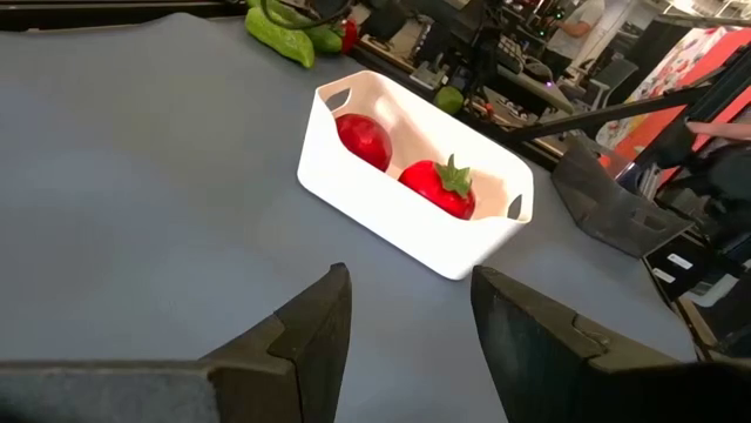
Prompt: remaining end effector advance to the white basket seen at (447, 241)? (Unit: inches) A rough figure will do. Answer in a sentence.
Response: To be level with the white basket seen at (447, 241), the gripper must still advance 7 in.

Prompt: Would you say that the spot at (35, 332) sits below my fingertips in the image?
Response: Yes.

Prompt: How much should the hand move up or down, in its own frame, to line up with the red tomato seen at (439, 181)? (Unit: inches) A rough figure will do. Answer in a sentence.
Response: The up/down move of the end effector in its own frame that lines it up with the red tomato seen at (439, 181) is 1 in down.

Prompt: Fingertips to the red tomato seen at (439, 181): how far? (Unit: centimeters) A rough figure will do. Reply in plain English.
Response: Straight-line range from the fingertips to the red tomato seen at (439, 181): 23 cm.

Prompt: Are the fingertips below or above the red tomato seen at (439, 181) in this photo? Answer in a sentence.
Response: In the photo, the fingertips are below the red tomato seen at (439, 181).

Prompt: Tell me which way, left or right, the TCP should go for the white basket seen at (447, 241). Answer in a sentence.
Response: To grasp the white basket seen at (447, 241), the jaws have to slide right.

